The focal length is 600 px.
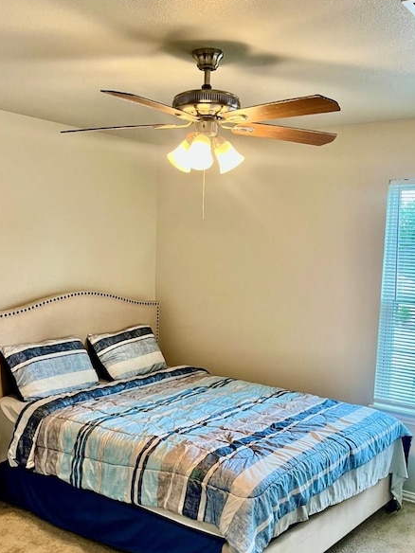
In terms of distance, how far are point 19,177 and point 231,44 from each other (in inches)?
83.6

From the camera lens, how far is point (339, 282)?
425cm

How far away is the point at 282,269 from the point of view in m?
4.50

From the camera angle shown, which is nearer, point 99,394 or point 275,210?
point 99,394

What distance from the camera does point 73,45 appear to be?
8.63 feet

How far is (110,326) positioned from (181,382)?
792 millimetres

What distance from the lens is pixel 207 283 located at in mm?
4927

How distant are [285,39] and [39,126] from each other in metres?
2.29

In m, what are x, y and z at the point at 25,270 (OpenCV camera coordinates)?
(-1.29, -0.04, 4.20)

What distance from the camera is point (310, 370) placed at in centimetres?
439

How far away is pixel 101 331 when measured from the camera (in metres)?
4.61

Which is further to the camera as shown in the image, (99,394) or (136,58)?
(99,394)

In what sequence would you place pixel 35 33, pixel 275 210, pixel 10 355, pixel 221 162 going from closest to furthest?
pixel 35 33, pixel 221 162, pixel 10 355, pixel 275 210

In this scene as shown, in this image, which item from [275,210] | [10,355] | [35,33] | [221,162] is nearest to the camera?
[35,33]

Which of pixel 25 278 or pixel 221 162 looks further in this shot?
pixel 25 278

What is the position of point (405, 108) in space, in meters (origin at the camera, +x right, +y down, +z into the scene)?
(1.18, -1.00, 3.66)

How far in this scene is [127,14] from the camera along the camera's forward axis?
228cm

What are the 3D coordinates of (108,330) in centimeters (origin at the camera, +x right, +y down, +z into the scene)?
(-78, 42, 467)

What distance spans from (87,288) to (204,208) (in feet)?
3.77

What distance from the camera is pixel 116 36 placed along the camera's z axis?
8.24ft

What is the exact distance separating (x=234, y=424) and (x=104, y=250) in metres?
2.07

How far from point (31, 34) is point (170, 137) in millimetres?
2144

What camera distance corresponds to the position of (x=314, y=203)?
172 inches
